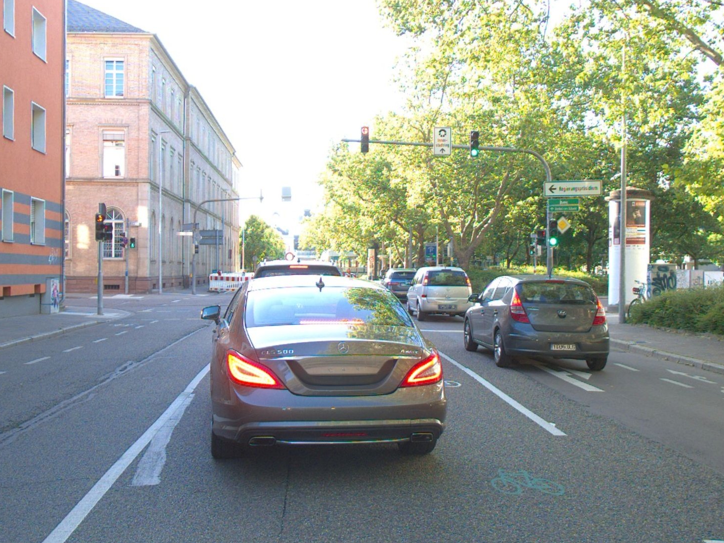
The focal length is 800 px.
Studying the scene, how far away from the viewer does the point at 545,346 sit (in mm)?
12476

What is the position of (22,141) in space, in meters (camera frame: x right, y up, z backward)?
(-9.86, 3.60, -22.86)

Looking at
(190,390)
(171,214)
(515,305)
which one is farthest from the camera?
(171,214)

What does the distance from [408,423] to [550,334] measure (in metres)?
7.25

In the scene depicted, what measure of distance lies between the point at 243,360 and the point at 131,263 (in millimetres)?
39639

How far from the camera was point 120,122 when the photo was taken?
1716 inches

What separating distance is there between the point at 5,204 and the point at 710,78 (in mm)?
18168

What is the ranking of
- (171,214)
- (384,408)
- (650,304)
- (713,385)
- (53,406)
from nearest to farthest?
(384,408) → (53,406) → (713,385) → (650,304) → (171,214)

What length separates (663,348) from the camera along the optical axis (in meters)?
16.5

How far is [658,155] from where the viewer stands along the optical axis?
158 ft

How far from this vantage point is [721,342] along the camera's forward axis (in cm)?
1710

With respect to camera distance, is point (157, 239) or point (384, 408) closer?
point (384, 408)

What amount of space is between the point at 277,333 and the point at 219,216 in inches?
2789

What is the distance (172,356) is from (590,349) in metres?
7.02

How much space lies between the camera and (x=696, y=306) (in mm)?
19414

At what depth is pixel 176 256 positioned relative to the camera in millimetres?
53115

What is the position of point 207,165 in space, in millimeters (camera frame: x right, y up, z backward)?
(-12827, 8409, -66146)

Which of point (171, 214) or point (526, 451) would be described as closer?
point (526, 451)

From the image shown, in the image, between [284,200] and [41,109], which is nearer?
[41,109]

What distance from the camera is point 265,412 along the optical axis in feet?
18.1

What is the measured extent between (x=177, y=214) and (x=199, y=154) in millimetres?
9835

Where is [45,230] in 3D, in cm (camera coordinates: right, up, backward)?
(-1005, 123, -2504)

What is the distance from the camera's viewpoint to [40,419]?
8.37m
